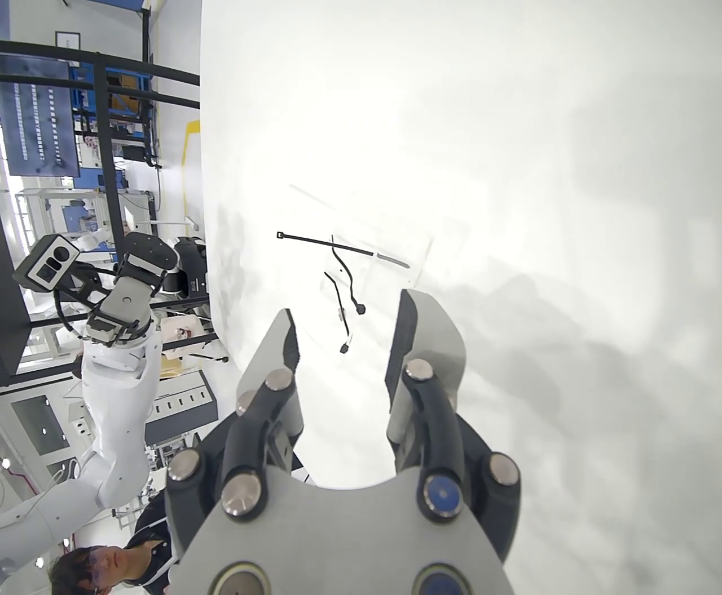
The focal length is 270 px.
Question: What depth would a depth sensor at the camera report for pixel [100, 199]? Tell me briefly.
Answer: 312.3 centimetres from the camera.

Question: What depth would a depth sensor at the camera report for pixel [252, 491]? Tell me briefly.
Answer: 5.6 centimetres from the camera.

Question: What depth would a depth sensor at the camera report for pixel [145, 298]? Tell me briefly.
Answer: 34.0 centimetres from the camera.

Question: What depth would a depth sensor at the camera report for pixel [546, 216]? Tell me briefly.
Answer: 10.9 centimetres from the camera.

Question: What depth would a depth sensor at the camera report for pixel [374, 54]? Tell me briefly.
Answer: 16.1 centimetres from the camera.

